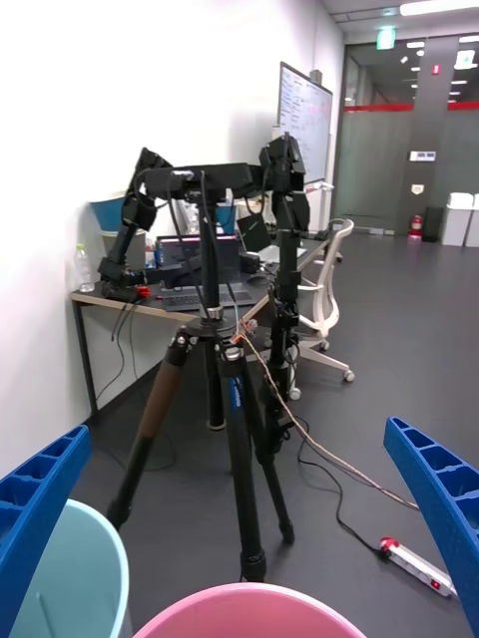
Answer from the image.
Need the closer of the power strip at (414, 569) and the spot at (357, 280) to the camera.
the power strip at (414, 569)

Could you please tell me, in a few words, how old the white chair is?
Sorry, the photo can't show that.

What's the distance from my viewpoint to the pink bin at (249, 613)? Report lengths in cm. No need to be exact. Spell it out.
twenty-three centimetres

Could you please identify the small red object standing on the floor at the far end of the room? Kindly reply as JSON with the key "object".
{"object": "fire extinguisher"}

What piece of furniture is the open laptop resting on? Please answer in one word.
Desk

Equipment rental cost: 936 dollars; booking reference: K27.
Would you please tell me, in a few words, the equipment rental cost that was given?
936 dollars

